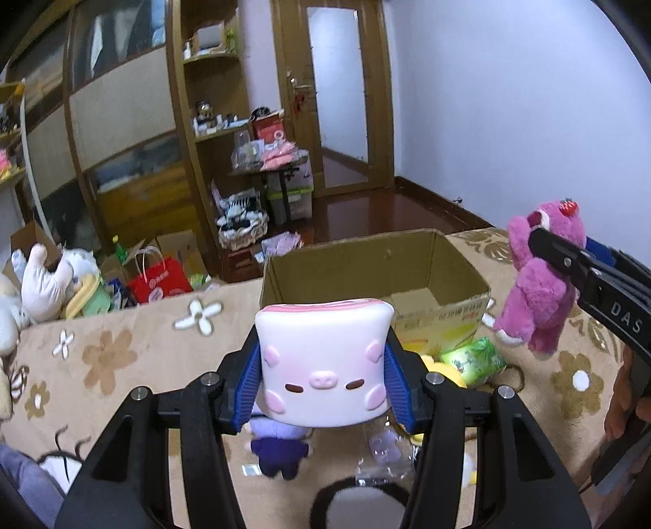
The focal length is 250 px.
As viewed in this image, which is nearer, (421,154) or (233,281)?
(233,281)

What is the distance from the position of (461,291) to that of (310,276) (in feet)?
0.68

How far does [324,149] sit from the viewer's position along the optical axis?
188.4 centimetres

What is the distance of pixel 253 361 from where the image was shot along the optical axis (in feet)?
0.28

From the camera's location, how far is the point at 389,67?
5.074 ft

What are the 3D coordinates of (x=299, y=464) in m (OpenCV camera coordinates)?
(-0.023, 0.206, 0.199)

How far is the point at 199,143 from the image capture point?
42.14 inches

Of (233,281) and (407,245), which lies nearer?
(407,245)

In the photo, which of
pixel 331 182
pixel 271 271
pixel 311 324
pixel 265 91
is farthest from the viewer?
pixel 331 182

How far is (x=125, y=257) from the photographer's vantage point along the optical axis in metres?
0.90

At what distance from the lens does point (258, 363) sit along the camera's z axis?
0.09m

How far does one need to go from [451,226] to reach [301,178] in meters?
1.04

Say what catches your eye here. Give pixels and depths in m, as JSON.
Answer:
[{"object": "open cardboard box", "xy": [366, 269], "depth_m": 0.356}, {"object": "white-and-pink squishy pig-faced cube", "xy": [324, 362], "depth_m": 0.090}]

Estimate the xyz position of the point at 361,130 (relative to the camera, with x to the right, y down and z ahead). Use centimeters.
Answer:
(32.9, -112.3, 185.0)

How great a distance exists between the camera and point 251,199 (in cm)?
138.0

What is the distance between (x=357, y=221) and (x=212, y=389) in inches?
65.02

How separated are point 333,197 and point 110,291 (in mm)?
1757

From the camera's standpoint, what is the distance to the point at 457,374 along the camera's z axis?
214 mm
